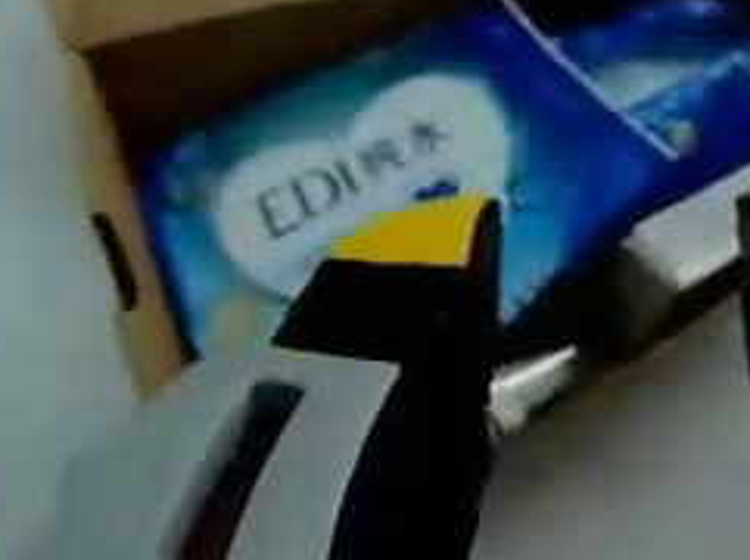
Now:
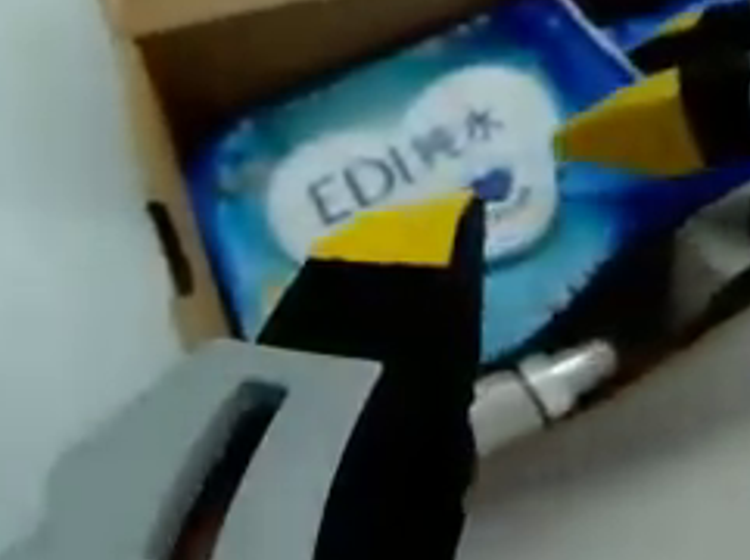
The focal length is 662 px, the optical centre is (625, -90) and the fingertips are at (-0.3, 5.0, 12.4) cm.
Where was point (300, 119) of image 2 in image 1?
[248, 131]
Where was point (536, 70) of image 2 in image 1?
[483, 80]
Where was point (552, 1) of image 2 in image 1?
[500, 10]
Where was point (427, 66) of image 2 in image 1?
[375, 77]
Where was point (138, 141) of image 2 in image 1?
[85, 153]
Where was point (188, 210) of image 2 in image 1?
[137, 221]
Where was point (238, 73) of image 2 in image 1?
[183, 85]
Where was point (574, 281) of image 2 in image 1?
[521, 294]
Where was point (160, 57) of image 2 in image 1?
[109, 69]
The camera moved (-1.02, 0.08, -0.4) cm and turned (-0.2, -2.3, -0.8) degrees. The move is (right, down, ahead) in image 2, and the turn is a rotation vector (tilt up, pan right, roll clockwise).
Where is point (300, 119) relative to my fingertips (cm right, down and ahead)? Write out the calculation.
Same point in image 1: (248, 131)
Lens distortion: too large to triangulate
Estimated depth ≈ 21.0 cm
Right of the camera ≈ -11.8 cm
Down from the camera ≈ 7.6 cm
From the fingertips = (right, down, depth) − fingertips = (-11.8, 7.6, 21.0) − (-0.3, 5.0, 12.4) = (-11.5, 2.6, 8.6) cm
Between the fingers? no
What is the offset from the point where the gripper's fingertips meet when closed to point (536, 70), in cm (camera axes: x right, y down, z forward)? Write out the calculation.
Same point in image 1: (483, 80)
Lens distortion: too large to triangulate
Estimated depth ≈ 24.2 cm
Right of the camera ≈ -3.3 cm
Down from the camera ≈ 6.0 cm
From the fingertips = (right, down, depth) − fingertips = (-3.3, 6.0, 24.2) − (-0.3, 5.0, 12.4) = (-3.0, 1.0, 11.8) cm
Between the fingers? no
